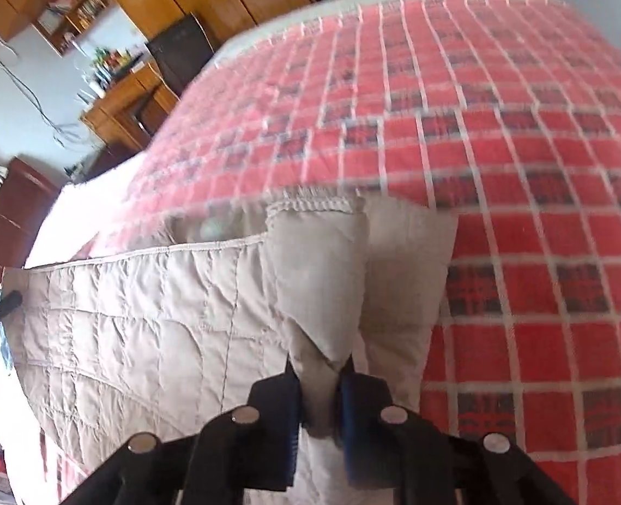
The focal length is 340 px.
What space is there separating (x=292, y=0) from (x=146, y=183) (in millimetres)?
1661

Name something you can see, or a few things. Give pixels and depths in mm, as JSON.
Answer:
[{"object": "jacket", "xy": [143, 338], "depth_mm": 227}]

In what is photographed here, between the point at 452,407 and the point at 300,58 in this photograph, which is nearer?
the point at 452,407

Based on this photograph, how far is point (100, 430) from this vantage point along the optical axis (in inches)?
8.46

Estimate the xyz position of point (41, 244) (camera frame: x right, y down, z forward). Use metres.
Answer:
(-1.852, -0.082, 1.757)

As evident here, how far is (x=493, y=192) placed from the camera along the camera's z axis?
0.899 ft

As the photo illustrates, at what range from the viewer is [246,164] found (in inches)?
17.92

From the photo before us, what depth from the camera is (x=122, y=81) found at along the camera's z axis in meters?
2.092

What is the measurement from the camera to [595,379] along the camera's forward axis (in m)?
0.160

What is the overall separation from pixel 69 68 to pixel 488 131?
347.2 centimetres

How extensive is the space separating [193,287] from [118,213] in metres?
0.486

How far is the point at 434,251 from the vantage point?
0.243 meters

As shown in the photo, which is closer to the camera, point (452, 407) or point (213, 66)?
point (452, 407)

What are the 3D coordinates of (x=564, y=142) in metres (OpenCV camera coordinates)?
(0.267, -0.122, 0.266)

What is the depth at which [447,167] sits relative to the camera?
311 millimetres

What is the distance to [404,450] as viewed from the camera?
0.063 meters

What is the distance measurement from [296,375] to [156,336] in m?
0.165

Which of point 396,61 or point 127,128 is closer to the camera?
point 396,61
